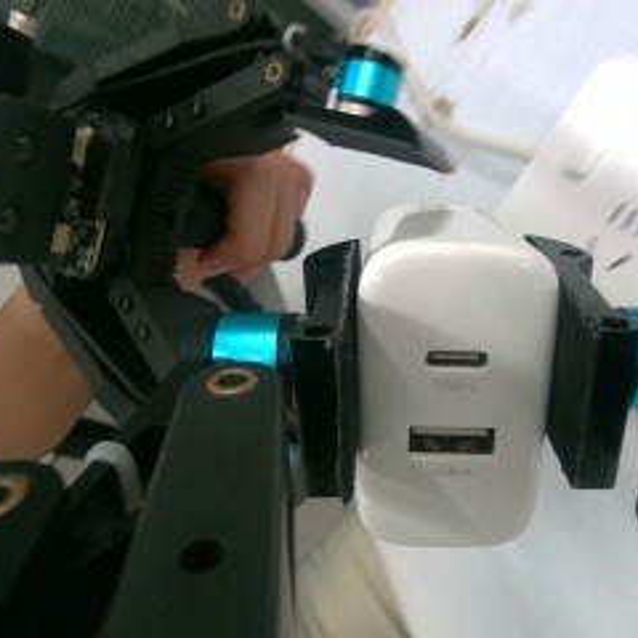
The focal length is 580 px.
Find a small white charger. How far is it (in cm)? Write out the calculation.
Pixel: (455, 293)
Edges: (361, 376), (550, 378)
Span in pixels = √((550 − 361)² + (378 − 376)²) = 189 px
Physical span ≈ 3.2 cm
Depth = focal length × physical span / span in pixels = 580 × 3.2 / 189 = 9.8 cm
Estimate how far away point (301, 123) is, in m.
0.146
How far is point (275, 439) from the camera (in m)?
0.065
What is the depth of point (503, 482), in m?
0.103
